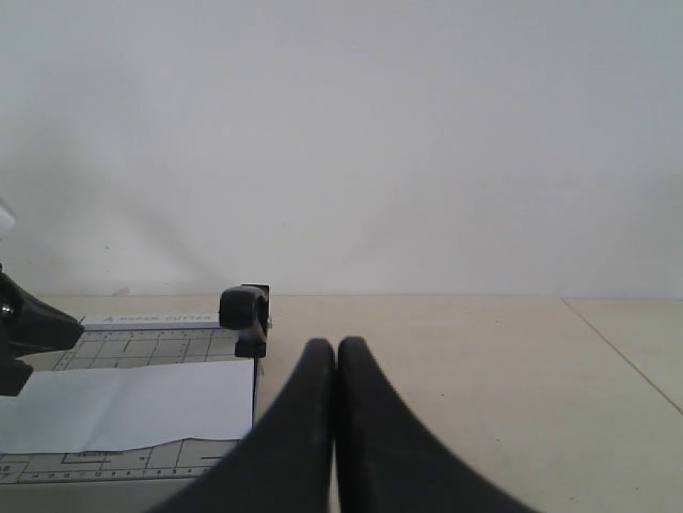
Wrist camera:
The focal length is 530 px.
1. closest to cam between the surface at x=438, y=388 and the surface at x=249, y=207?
The surface at x=438, y=388
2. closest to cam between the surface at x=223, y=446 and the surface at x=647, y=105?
The surface at x=223, y=446
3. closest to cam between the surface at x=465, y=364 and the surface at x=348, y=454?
The surface at x=348, y=454
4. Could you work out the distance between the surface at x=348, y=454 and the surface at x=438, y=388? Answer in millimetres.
469 millimeters
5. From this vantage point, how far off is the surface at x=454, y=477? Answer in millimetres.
68 millimeters
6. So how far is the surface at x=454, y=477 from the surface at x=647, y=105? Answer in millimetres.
686 millimeters
